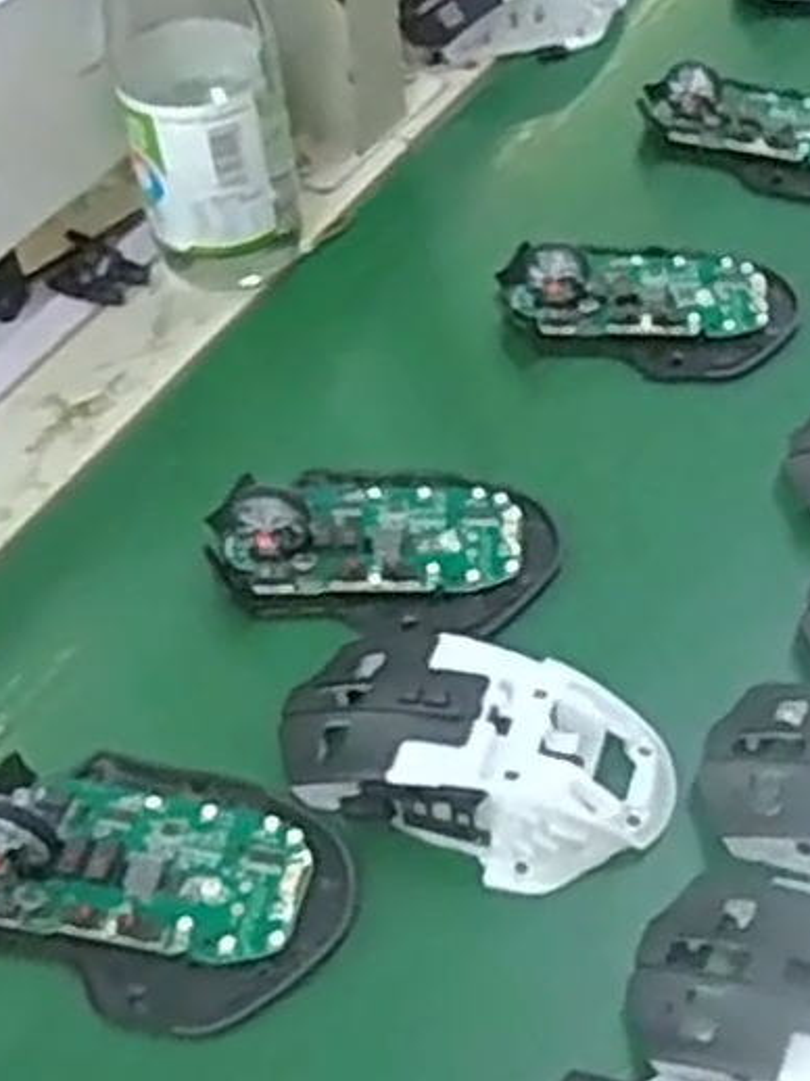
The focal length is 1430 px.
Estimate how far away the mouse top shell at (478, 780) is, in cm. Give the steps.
Opposite edges: (300, 684), (655, 843)
Actual span ≈ 11.6 cm
Span in pixels = √((655 − 300)² + (843 − 684)²) = 389 px
Distance from the camera = focal length × actual span / span in pixels = 1430 × 11.6 / 389 = 42.6 cm
